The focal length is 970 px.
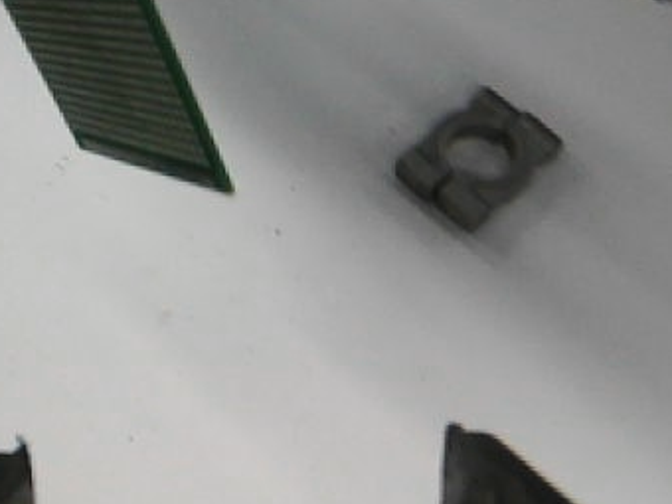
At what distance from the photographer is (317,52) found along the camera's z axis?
1.366 feet

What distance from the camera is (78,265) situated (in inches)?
14.55

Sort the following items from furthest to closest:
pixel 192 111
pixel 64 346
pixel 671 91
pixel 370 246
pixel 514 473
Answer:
pixel 671 91 > pixel 370 246 > pixel 64 346 > pixel 192 111 > pixel 514 473

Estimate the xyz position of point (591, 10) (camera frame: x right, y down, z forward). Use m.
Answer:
(0.107, -0.102, 0.428)

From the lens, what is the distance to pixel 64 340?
0.36 metres

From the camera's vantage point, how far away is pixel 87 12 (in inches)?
6.82

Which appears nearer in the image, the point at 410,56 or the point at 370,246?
the point at 370,246

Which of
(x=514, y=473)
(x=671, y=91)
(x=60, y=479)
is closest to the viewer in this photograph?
(x=514, y=473)

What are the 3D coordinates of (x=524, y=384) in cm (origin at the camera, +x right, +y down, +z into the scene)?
(6.6, 4.7, 35.7)

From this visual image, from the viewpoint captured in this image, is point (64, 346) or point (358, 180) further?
point (358, 180)

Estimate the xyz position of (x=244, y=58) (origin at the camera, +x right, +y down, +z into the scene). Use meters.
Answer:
(-0.039, -0.083, 0.414)

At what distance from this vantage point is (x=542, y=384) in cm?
35.7

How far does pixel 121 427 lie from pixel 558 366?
6.19 inches

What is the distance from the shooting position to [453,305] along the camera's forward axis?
369 mm

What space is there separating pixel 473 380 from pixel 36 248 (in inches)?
6.81

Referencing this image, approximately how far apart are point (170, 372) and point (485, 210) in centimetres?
13.2

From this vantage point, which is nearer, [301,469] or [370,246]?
[301,469]

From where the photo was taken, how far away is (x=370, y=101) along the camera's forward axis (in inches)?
15.99

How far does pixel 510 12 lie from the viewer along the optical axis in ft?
1.40

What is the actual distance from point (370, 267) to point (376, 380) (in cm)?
4.5

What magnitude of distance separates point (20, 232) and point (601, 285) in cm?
22.2

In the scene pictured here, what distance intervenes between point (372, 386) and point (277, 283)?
0.173 feet

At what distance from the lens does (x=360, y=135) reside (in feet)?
1.31
